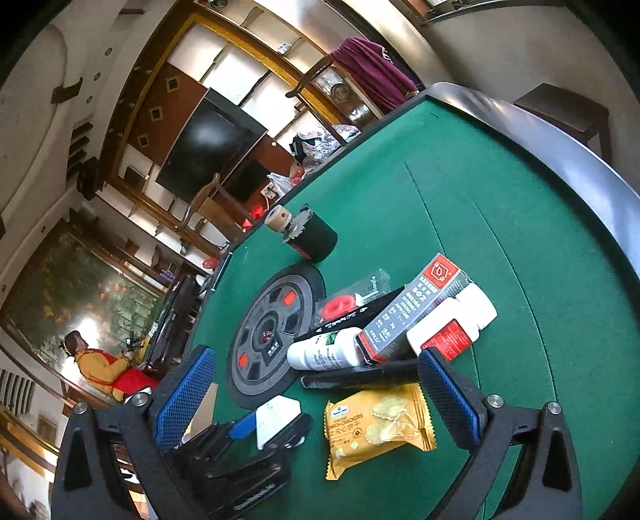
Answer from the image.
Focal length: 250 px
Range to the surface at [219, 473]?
Somewhere near 5.2 inches.

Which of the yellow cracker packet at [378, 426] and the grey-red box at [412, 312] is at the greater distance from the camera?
The grey-red box is the more distant one.

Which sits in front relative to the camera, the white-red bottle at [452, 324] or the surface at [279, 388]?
That would be the white-red bottle at [452, 324].

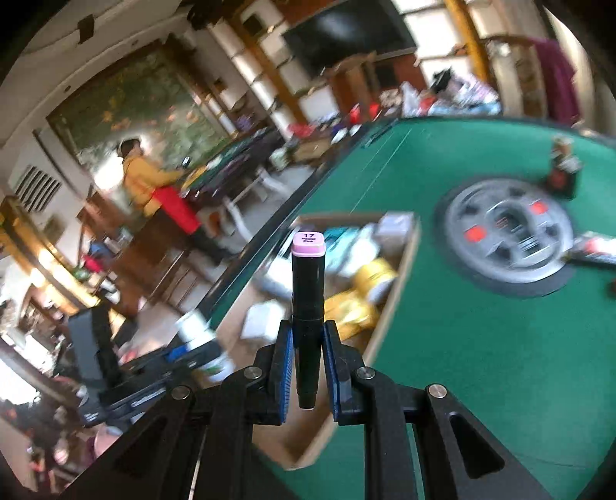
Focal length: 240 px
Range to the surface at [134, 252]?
Somewhere near 87.1 inches.

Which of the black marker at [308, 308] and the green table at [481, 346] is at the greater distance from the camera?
The green table is the more distant one.

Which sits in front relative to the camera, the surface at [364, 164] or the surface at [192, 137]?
That would be the surface at [364, 164].

